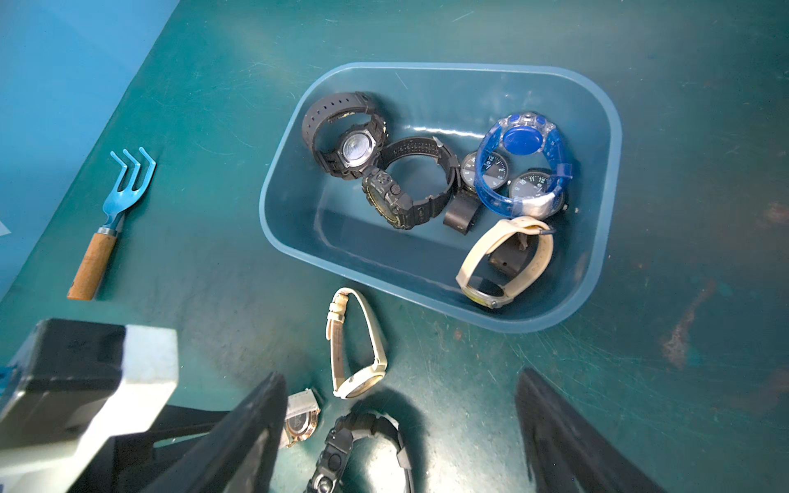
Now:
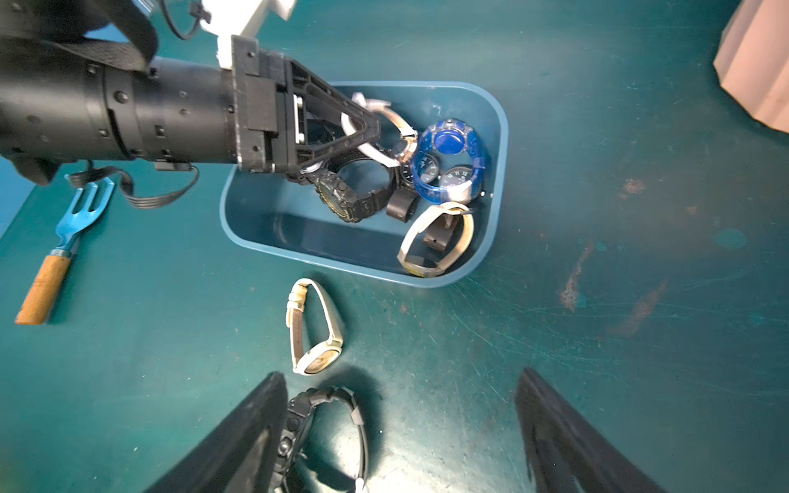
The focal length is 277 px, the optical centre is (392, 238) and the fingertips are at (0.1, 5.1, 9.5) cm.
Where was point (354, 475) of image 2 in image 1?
out of view
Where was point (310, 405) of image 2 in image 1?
[352, 438]
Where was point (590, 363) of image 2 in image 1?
[702, 439]
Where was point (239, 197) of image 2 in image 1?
[279, 192]
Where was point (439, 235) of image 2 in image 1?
[511, 257]
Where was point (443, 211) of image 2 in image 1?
[517, 229]
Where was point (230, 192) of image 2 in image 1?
[271, 186]
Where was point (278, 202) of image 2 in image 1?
[319, 196]
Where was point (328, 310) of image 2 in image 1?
[372, 326]
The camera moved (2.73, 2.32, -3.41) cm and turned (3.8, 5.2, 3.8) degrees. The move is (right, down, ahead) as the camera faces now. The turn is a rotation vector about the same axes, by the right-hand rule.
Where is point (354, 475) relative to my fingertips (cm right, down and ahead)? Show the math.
Match in image 1: out of view, so can't triangulate
Estimated depth ≈ 22.0 cm
Right of the camera ≈ -3.1 cm
Down from the camera ≈ 17.7 cm
Offset = (right, down, depth) - fingertips = (-3.1, 17.7, 22.0) - (0.1, 5.1, 9.5) = (-3.2, 12.6, 12.5) cm
Is that point where the fingertips would close? no
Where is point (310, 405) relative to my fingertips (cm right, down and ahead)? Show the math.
Match in image 1: (352, 438)
Lens distortion: small
Corrected for the turn = (352, 438) rotated by (-3.8, -5.2, -3.8) degrees = (338, 474)
Disparity in y = 474 - 405 = 69 px
Pixels from centre = 474 - 238 = 236 px
Depth = (focal length × move down - pixels from centre × move ahead) / disparity = (277 × 2.32 - 236 × (-3.41)) / 69 = (642.64 - (-804.76)) / 69 = 1447.4 / 69 = 21.0 cm
Right of the camera ≈ -6.3 cm
Down from the camera ≈ 11.8 cm
Offset = (right, down, depth) - fingertips = (-6.3, 11.8, 21.0) - (0.1, 5.1, 9.5) = (-6.4, 6.7, 11.5) cm
Is that point where the fingertips would close? no
